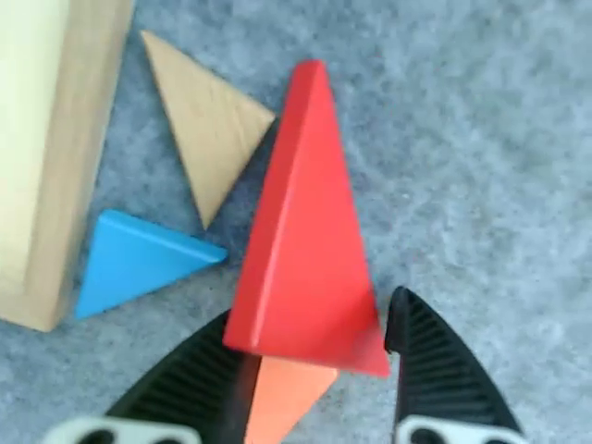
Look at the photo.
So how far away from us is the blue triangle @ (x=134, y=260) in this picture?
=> 111 millimeters
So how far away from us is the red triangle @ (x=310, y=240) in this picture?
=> 90 millimeters
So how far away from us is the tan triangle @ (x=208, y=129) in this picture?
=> 99 millimeters
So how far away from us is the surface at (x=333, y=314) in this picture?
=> 98 millimeters
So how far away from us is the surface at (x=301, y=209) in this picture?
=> 87 millimeters
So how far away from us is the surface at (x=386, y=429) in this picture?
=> 142 millimeters
